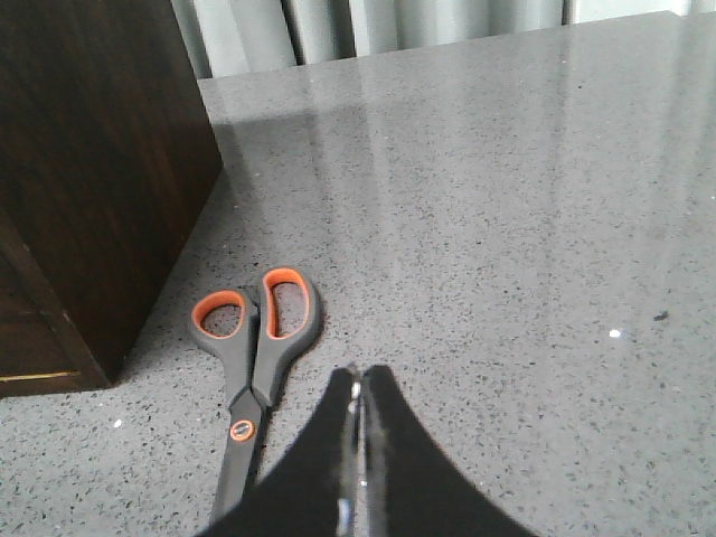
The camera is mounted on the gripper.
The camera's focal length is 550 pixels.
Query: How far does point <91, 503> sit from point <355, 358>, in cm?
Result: Approx. 13.6 cm
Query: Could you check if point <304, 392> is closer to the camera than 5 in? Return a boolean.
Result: False
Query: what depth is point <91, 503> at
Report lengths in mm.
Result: Approx. 244 mm
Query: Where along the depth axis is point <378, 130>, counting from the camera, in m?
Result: Approx. 0.520 m
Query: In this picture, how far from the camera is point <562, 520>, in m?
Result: Approx. 0.208 m
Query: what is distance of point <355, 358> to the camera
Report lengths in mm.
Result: Approx. 290 mm
